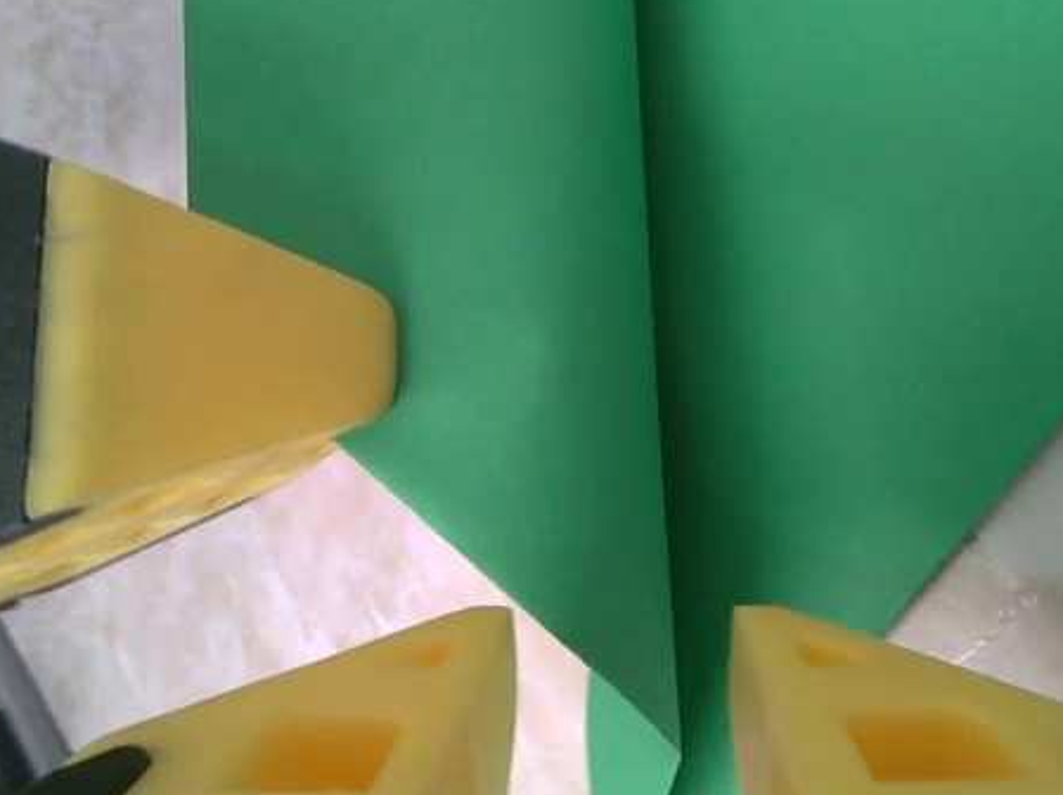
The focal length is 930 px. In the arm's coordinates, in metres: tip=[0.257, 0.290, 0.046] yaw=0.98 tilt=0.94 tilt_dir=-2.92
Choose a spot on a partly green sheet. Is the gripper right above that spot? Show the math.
Partly green sheet: pixel (933, 176)
Going straight down, the gripper lands at: (823, 601)
Gap right in the picture ≈ 0.020 m
Gap up in the picture ≈ 0.052 m
Picture right, in the arm's axes = (cos(yaw), sin(yaw)) = (cos(0.98), sin(0.98)) = (0.557, 0.830)
Picture up, in the arm's axes = (-sin(yaw), cos(yaw)) = (-0.830, 0.557)
Move = gap right × picture right + gap up × picture up = 0.020 × (0.557, 0.830) + 0.052 × (-0.830, 0.557) = (-0.032, 0.046) m
New position = tip + move = (0.257, 0.290) + (-0.032, 0.046) = (0.225, 0.336) m
Distance to move = √((-0.032)² + 0.046²) = 0.056 m
Lined up (within 0.02 m)? 0.056 ≥ 0.02, so no
